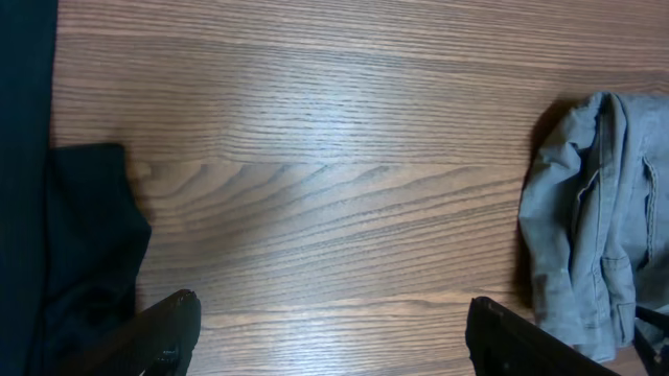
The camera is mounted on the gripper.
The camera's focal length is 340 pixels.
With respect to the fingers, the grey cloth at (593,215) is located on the right.
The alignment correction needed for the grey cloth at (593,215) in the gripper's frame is 9.0in right and 3.1in down.
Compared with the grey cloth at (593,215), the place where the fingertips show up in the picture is lower.
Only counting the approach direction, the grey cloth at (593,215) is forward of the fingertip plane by 7.4in.
